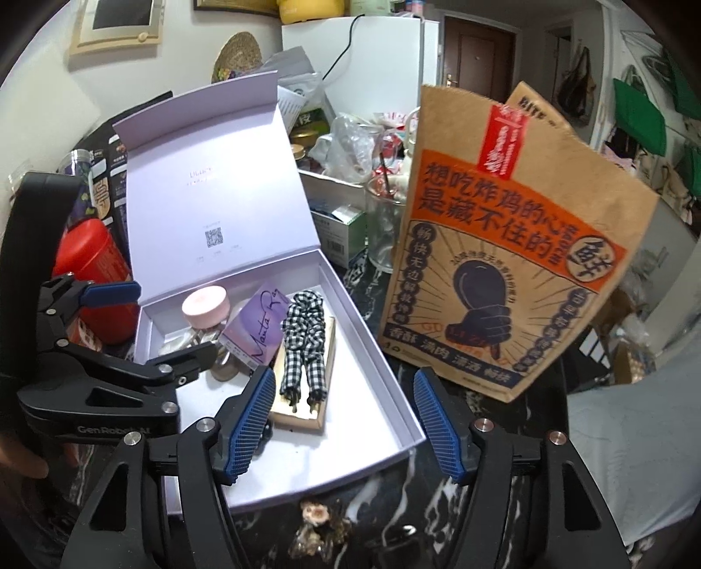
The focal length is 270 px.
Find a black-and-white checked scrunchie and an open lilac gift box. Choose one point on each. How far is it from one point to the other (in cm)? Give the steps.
Black-and-white checked scrunchie: at (302, 342), depth ≈ 20.9 cm
Open lilac gift box: at (381, 366), depth ≈ 20.8 cm
Gap in the image plane ≈ 6.5 cm
Depth gap = 20.9 − 20.8 = 0.1 cm
Total distance = √(gap in the image plane² + depth gap²) = √(6.5² + 0.1²) = 6.5 cm
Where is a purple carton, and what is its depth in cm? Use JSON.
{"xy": [258, 328], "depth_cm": 24.0}
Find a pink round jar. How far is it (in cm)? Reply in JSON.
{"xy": [206, 307], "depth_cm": 23.6}
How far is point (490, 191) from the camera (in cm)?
12.2
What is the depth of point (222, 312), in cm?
24.3
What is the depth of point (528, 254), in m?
0.13
